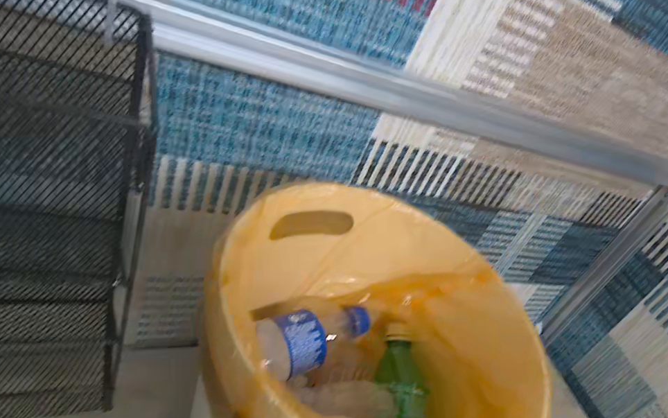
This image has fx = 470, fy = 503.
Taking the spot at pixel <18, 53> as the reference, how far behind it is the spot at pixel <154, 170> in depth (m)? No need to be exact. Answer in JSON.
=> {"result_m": 0.14}
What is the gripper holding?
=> Nothing; no gripper is visible.
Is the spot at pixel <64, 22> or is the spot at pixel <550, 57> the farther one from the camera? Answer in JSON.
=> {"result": "spot at pixel <550, 57>"}
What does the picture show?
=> A slightly blurry view down into a yellowish bin with plastic bottles inside, next to a black mesh rack and a patterned blue, white and beige surface behind a metal frame.
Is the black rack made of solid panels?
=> No, it's mesh.
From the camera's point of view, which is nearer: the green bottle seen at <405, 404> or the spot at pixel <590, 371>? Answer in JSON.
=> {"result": "green bottle seen at <405, 404>"}
